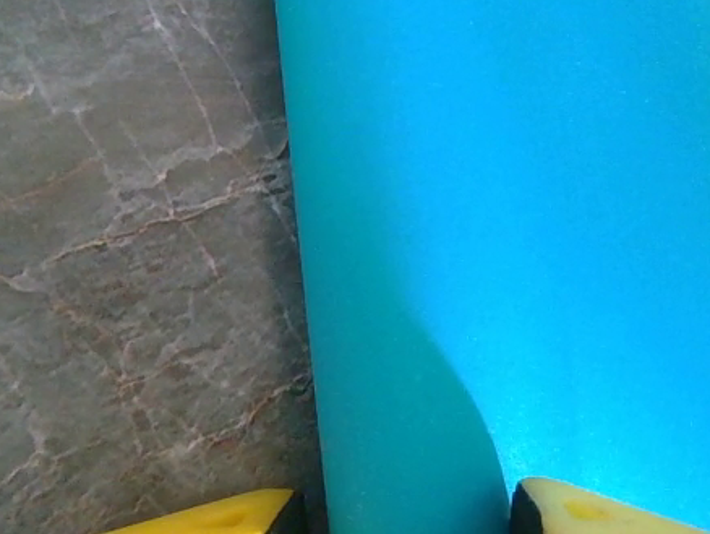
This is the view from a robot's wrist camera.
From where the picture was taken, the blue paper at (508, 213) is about 101 millimeters away.
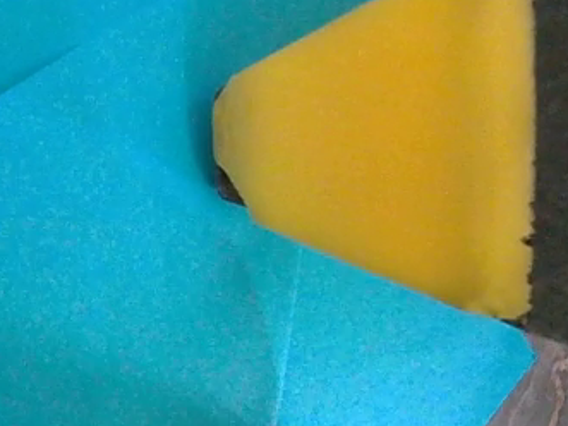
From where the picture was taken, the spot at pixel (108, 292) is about 77 millimeters away.
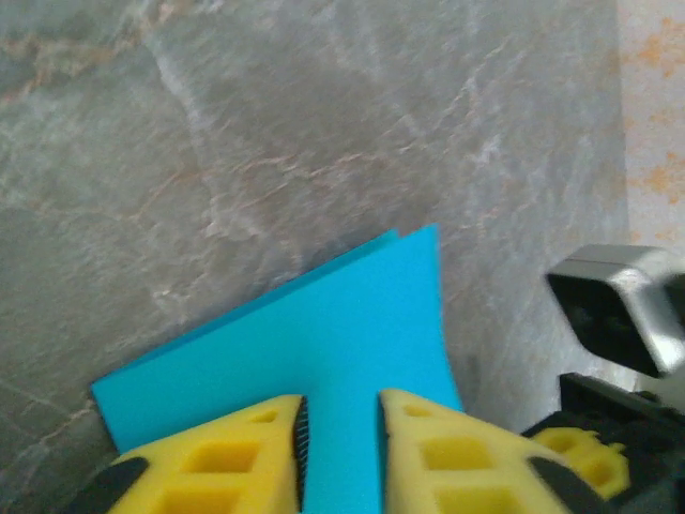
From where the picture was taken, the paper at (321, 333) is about 105 millimeters away.
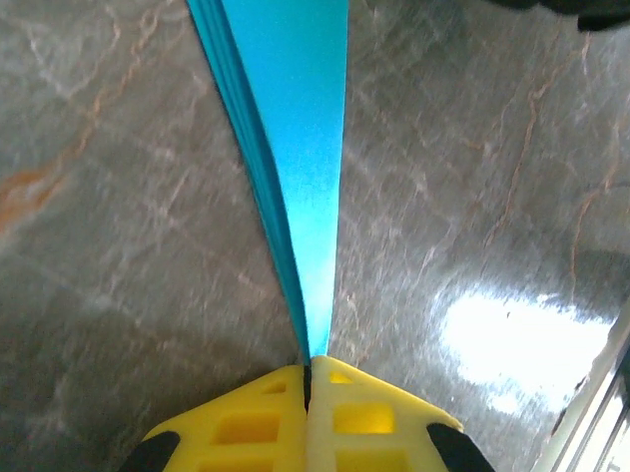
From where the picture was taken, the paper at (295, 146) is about 87 millimeters away.
